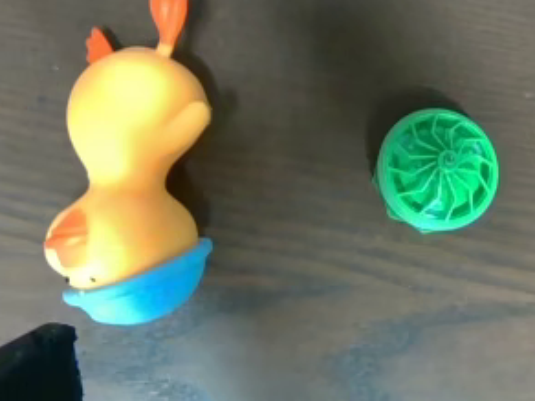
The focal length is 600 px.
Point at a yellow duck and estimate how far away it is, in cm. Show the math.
Pixel: (127, 249)
Edges: (127, 48), (127, 323)
Apparent span = 323 - 48 = 275 px
Actual span ≈ 10.1 cm
Depth = focal length × actual span / apparent span = 600 × 10.1 / 275 = 22.0 cm
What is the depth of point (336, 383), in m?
0.247
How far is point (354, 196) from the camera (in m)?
0.266
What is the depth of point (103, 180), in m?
0.215
